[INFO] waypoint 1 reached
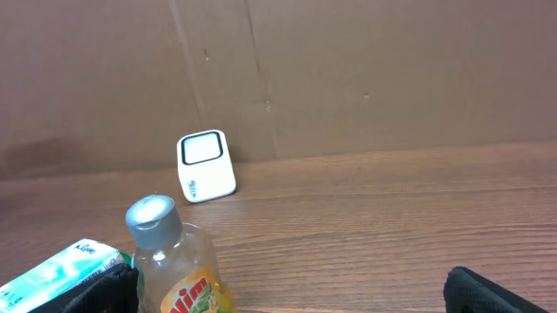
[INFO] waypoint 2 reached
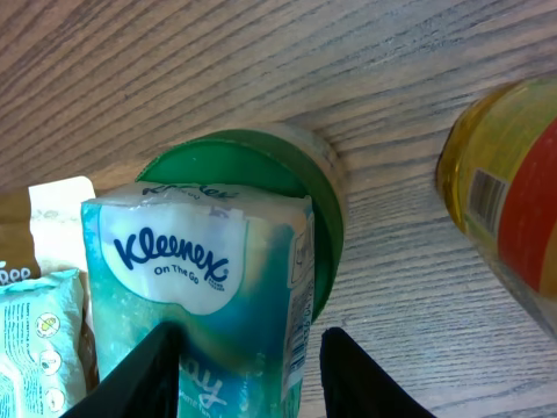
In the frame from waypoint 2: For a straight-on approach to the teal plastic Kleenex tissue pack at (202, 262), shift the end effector 1.2 centimeters left and 2.7 centimeters up.
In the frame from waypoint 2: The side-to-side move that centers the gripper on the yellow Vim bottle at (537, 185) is 5.9 centimeters right.
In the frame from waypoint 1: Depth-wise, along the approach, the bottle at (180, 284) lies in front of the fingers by 8.4 centimeters.
